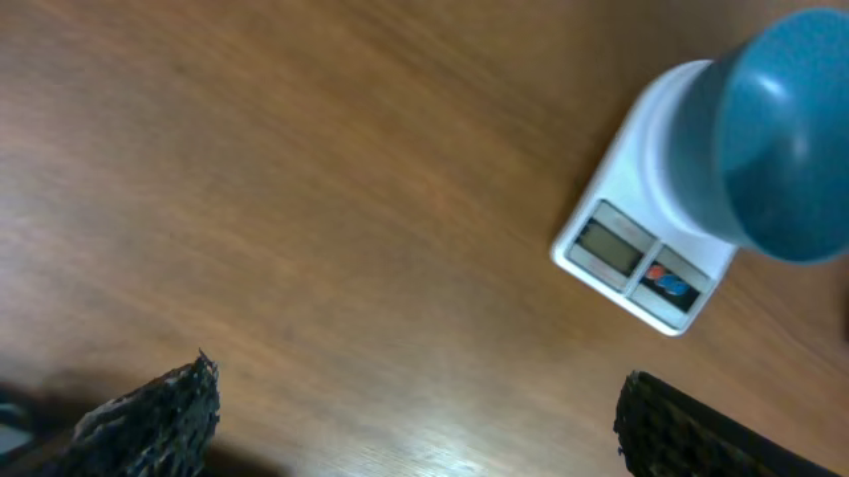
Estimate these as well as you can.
By how much, and which way, is the scale at (632, 245) off to the side of the gripper? 17.1 centimeters right.
What's the camera depth reading for the scale at (632, 245)? 35.5 centimeters.
